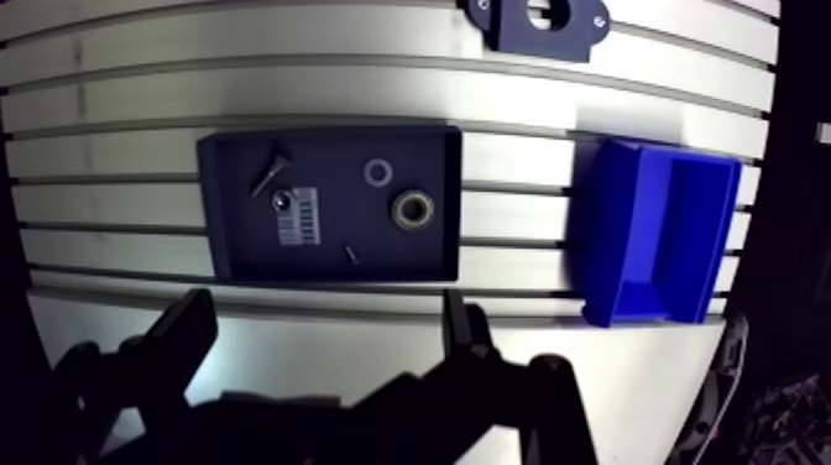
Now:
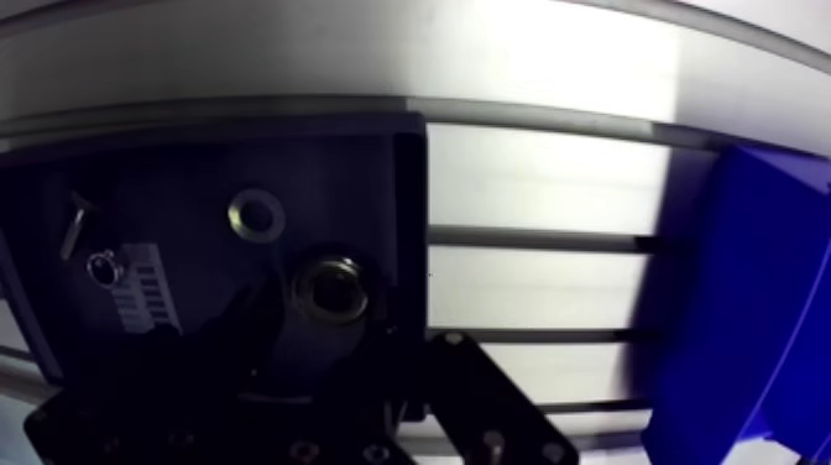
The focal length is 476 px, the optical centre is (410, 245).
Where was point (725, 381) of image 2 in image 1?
[613, 254]
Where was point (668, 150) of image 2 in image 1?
[574, 142]
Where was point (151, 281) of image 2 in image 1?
[307, 210]
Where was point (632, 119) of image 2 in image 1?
[556, 128]
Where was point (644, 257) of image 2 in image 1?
[568, 199]
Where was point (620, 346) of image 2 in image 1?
[561, 252]
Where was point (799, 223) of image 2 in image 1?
[631, 166]
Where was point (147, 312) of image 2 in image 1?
[300, 230]
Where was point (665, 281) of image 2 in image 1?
[582, 213]
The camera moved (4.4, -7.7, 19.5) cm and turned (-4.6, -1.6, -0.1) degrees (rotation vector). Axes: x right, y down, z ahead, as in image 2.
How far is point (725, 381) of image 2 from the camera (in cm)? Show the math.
Same point in image 1: (613, 254)
Lens distortion: too large to triangulate
Depth by eye ~ 15.7 cm
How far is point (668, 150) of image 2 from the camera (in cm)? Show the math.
Same point in image 1: (574, 142)
Lens distortion: too large to triangulate
Depth by eye ~ 17.0 cm
